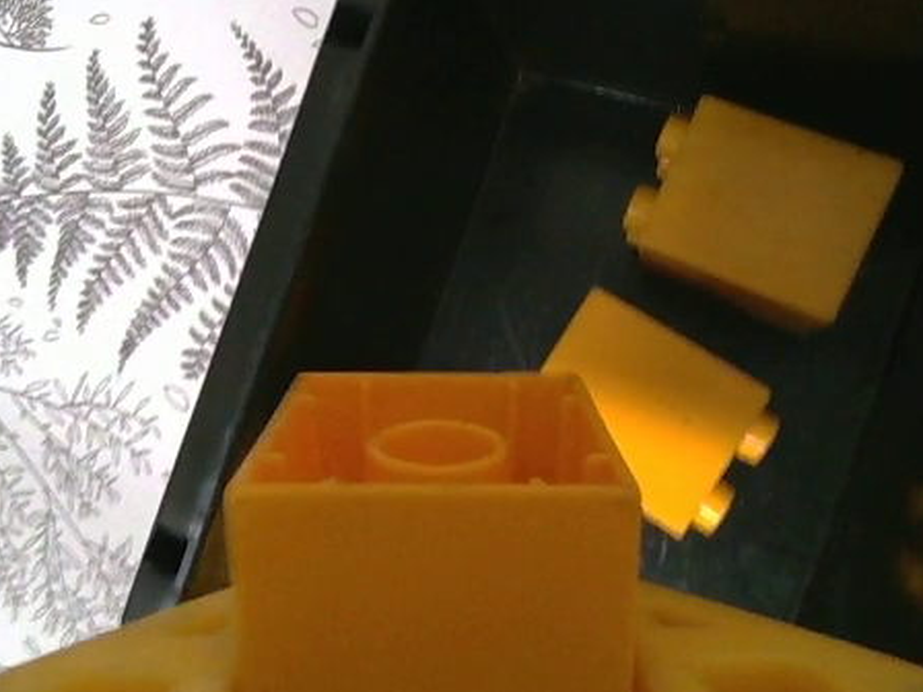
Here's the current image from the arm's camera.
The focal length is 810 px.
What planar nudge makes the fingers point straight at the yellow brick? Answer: Move the gripper 0.1 cm left and 2.6 cm up.
